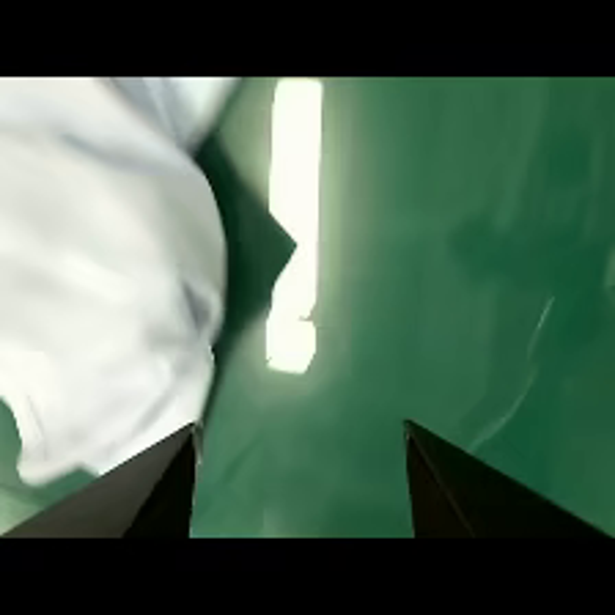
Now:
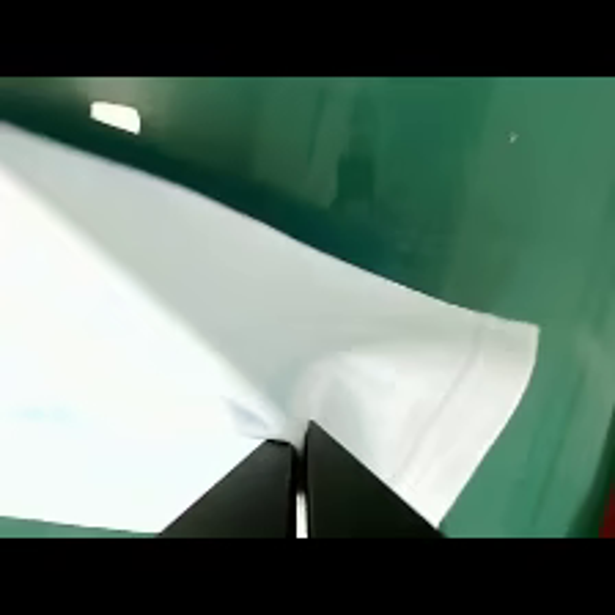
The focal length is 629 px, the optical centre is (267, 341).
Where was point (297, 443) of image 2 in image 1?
on the gripper
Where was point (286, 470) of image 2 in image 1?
on the gripper
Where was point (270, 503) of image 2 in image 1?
on the gripper
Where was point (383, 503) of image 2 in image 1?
on the gripper
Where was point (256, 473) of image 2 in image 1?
on the gripper
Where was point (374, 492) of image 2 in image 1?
on the gripper
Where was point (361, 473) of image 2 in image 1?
on the gripper
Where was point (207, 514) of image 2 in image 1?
on the gripper
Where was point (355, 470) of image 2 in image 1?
on the gripper
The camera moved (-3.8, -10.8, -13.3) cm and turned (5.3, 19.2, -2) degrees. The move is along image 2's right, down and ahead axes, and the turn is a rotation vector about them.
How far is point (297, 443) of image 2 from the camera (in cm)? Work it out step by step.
Match in image 1: it moves with the camera, so can't triangulate
Depth ≈ 15.0 cm
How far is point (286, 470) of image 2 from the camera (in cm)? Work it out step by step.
Match in image 1: it moves with the camera, so can't triangulate
Depth ≈ 13.4 cm
